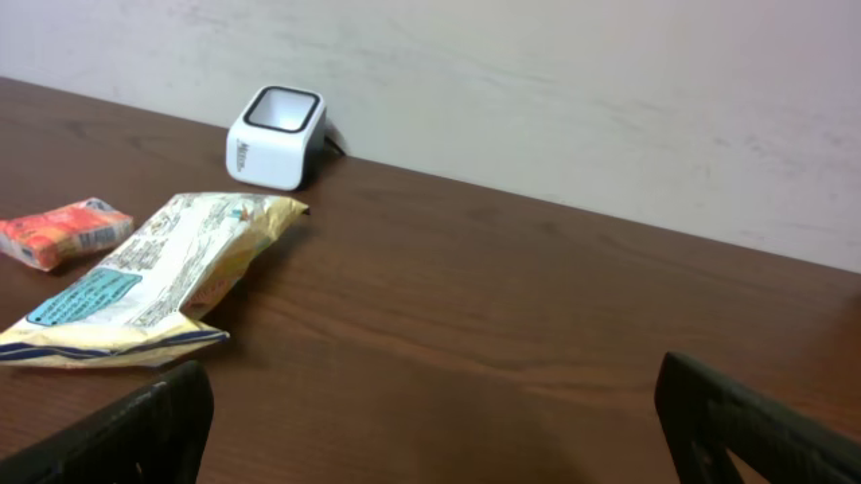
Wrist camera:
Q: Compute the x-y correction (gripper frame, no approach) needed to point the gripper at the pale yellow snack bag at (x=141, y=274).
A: You'd move 19.7 centimetres left and 7.4 centimetres down.
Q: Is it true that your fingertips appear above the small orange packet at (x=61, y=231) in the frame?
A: No.
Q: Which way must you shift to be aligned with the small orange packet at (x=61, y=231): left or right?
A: Looks like left.
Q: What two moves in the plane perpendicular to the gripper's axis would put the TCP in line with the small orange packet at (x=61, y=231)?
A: Move 27.3 centimetres left and 5.7 centimetres down.
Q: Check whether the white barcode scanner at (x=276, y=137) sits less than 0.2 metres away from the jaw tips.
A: no
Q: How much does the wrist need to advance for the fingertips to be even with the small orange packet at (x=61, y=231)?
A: About 22.1 centimetres.
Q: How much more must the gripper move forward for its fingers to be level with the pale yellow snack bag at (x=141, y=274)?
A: 18.7 centimetres.
